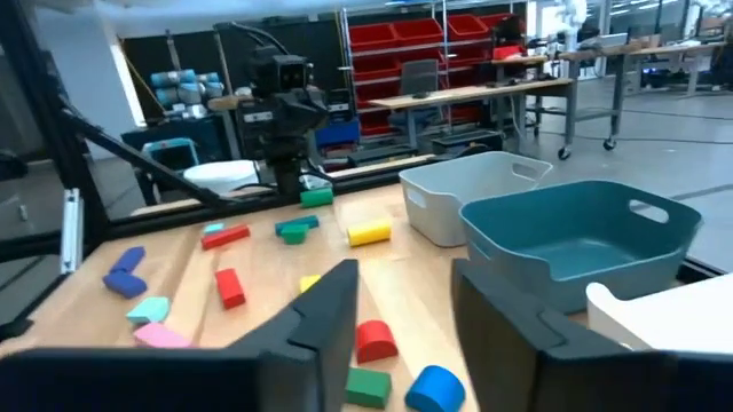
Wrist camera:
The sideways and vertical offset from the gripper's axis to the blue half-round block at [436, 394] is 38 mm right and 162 mm down.
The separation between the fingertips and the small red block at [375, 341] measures 233 mm.
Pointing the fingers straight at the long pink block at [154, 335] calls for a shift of 228 mm left and 197 mm down.
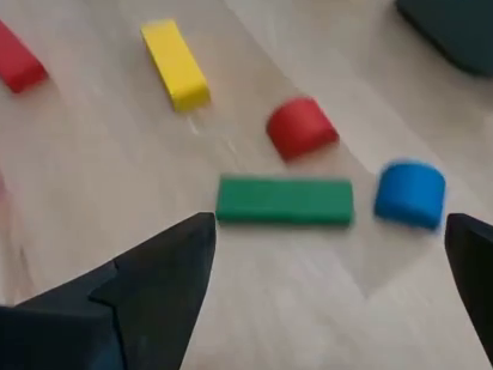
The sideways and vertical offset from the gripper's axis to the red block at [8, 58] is 199 mm left and 30 mm up.
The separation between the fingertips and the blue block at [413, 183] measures 116 mm.
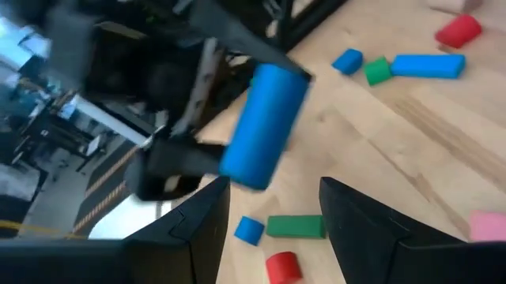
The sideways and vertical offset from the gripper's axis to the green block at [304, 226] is 46 mm right and 133 mm down.
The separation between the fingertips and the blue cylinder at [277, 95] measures 48 mm.
